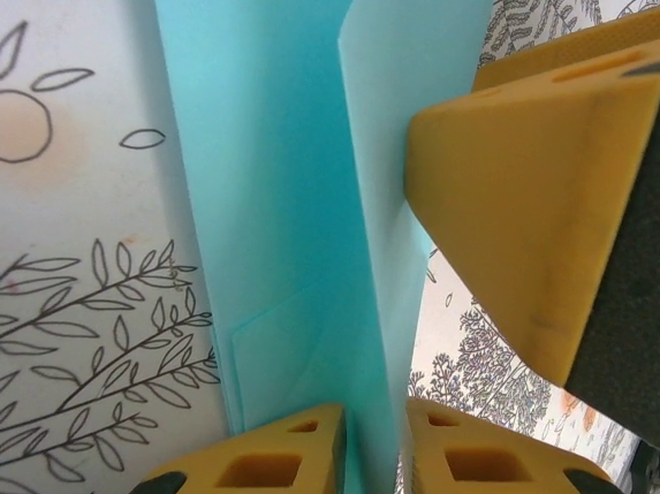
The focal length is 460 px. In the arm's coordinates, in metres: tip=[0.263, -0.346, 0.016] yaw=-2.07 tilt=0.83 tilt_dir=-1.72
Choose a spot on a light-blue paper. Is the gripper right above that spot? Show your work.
Light-blue paper: at (301, 75)
Going straight down, the gripper lands at: (372, 422)
Offset right in the picture: about -0.011 m
Offset up in the picture: about 0.067 m
Picture right, in the arm's axes = (cos(yaw), sin(yaw)) = (cos(-2.07), sin(-2.07)) = (-0.479, -0.878)
Picture up, in the arm's axes = (-sin(yaw), cos(yaw)) = (0.878, -0.479)
Move = offset right * picture right + offset up * picture up = -0.011 * (-0.479, -0.878) + 0.067 * (0.878, -0.479) = (0.064, -0.022) m
New position = tip + move = (0.263, -0.346) + (0.064, -0.022) = (0.327, -0.368) m
Length of the move = sqrt(0.064^2 + (-0.022)^2) = 0.068 m
Lined up (within 0.02 m)? 0.068 >= 0.02, so no
